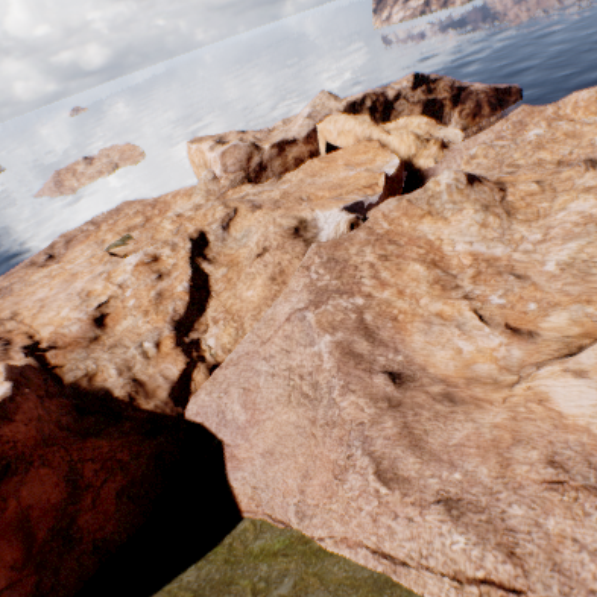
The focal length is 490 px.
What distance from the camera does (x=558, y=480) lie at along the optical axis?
1455 cm

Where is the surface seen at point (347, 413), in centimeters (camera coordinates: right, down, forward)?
(206, 483, 2002)

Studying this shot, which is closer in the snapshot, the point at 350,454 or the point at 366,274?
the point at 350,454

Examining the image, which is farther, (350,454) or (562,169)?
(562,169)

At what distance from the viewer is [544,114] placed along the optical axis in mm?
50381

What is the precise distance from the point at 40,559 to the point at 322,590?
34.2 feet

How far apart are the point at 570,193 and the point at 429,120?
113 ft

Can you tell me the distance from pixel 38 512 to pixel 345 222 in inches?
964

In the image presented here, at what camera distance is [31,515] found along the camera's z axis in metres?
18.4

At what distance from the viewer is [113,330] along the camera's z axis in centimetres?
3688

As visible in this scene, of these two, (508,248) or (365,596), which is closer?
(365,596)

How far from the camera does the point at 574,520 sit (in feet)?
43.8

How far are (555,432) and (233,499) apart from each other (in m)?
13.6

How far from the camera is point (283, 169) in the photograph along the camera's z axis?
221ft

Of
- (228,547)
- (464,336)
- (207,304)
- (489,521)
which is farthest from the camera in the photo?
(207,304)

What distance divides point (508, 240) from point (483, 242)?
141 centimetres

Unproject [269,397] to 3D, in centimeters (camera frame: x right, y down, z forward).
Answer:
(-144, 513, 2500)

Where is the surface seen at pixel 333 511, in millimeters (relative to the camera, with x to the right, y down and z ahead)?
(1326, 7915, 17695)

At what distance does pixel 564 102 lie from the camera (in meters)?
50.5

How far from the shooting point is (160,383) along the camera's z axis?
96.7 ft

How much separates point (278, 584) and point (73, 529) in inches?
360

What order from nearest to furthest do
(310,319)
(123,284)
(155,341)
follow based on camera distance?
(310,319) < (155,341) < (123,284)

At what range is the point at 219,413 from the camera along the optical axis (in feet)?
85.8
